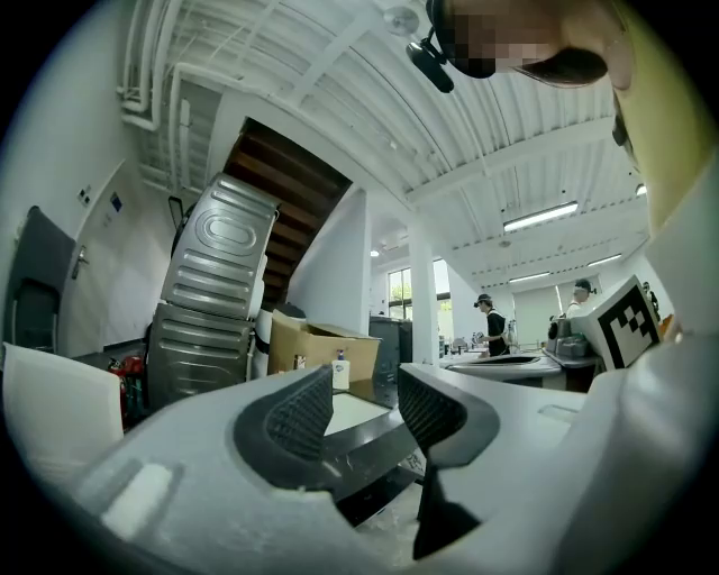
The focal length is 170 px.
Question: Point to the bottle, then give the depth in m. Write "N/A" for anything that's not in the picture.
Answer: (x=338, y=374), 0.78 metres

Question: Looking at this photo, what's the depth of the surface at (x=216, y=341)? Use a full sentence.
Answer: The depth of the surface at (x=216, y=341) is 0.67 metres.

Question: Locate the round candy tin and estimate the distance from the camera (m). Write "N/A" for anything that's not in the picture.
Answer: N/A

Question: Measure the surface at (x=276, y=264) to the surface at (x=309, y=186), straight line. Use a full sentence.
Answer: A string stretched from the surface at (x=276, y=264) to the surface at (x=309, y=186) would measure 1.12 metres.

